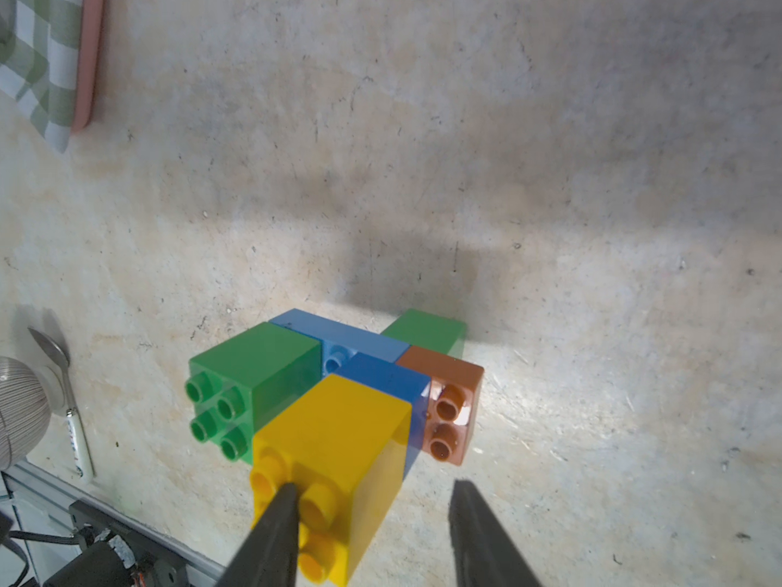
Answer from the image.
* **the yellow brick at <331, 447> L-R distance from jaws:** Left by 1.3 cm
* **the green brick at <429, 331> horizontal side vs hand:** Right
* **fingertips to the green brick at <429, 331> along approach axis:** 8.2 cm
